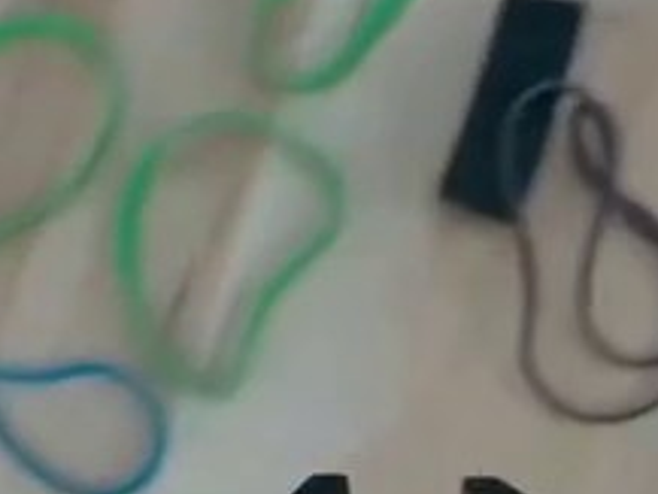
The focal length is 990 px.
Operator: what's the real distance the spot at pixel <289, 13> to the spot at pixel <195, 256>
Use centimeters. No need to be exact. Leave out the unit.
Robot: 6
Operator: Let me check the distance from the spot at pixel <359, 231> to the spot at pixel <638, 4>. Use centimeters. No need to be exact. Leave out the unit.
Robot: 9
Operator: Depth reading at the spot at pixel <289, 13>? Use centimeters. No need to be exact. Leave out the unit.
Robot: 24
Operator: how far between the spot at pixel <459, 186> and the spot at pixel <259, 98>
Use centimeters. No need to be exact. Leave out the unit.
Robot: 5
